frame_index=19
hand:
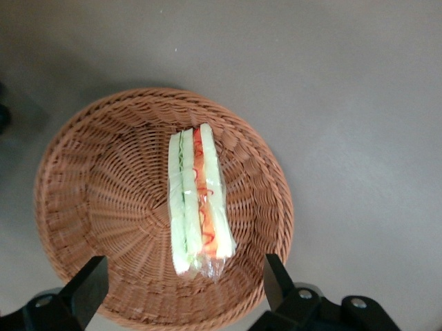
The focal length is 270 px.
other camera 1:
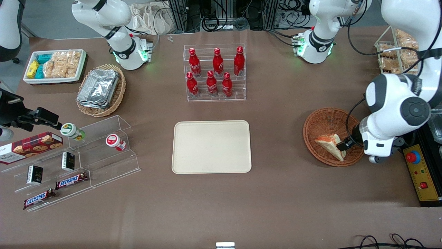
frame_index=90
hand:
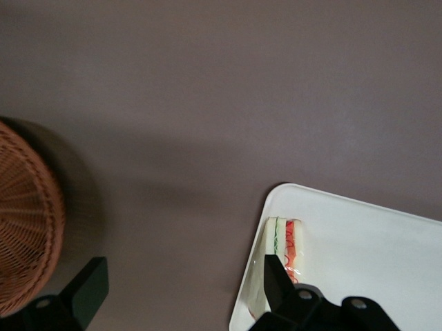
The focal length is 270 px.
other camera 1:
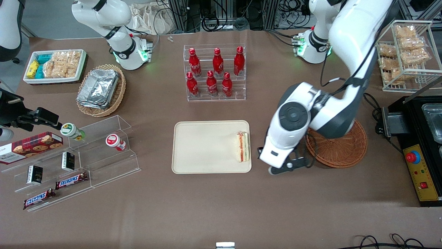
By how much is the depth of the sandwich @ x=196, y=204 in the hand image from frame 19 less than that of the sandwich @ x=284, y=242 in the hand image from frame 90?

0.127 m

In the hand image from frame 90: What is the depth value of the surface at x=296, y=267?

0.350 m

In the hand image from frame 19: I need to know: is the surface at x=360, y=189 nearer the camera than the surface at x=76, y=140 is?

no

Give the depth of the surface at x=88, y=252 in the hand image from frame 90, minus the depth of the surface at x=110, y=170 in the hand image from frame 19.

0.087 m

